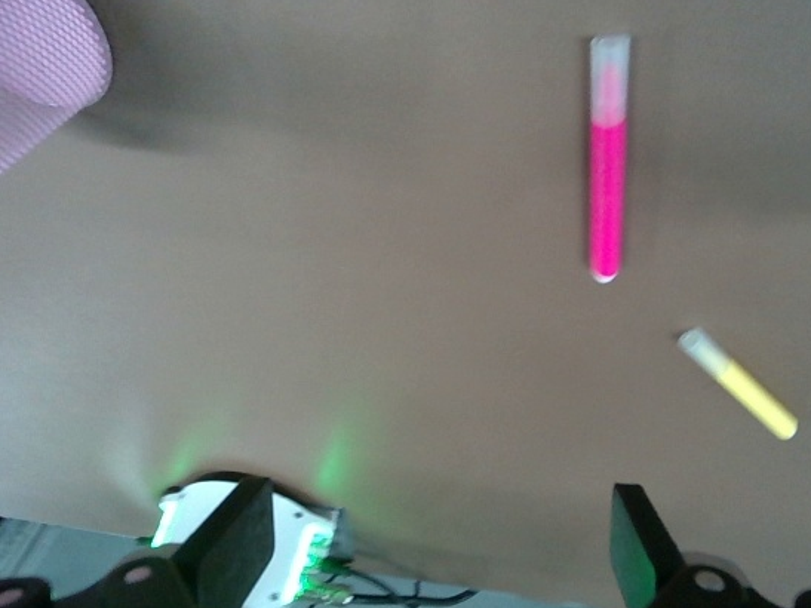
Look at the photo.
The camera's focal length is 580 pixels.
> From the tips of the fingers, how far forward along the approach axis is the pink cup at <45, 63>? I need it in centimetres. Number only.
8.6
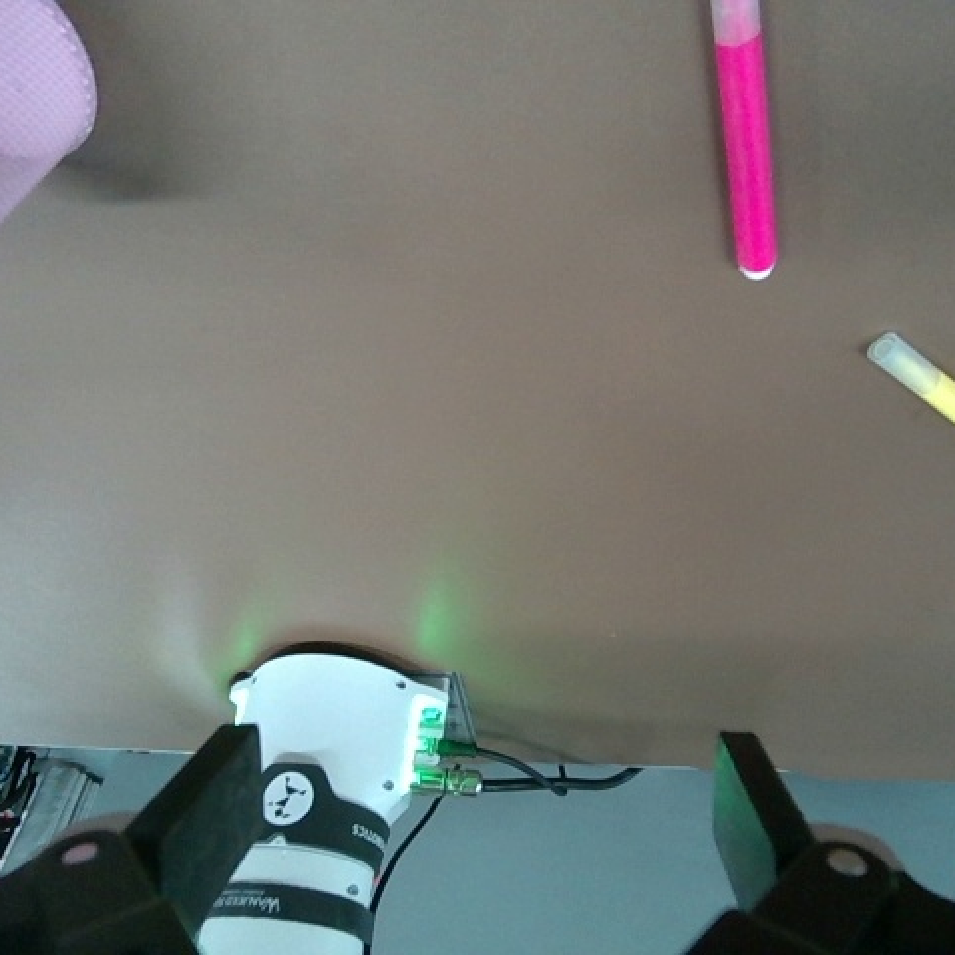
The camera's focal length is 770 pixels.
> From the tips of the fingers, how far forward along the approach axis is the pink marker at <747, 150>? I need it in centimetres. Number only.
13.9
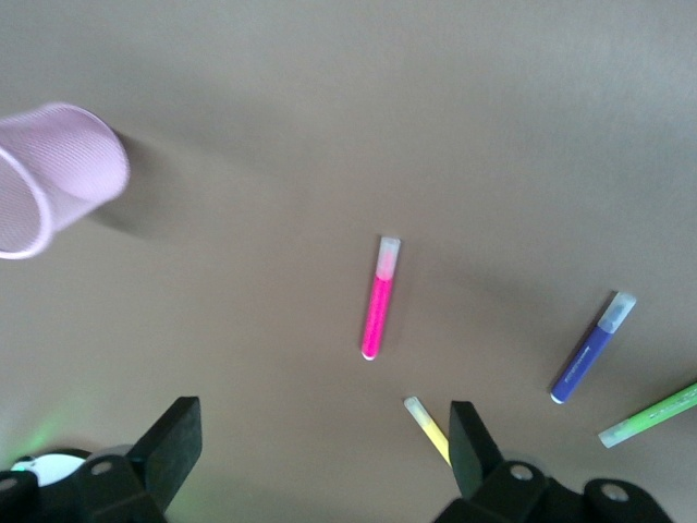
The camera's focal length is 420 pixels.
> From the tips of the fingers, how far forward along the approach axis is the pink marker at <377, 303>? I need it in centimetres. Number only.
22.1
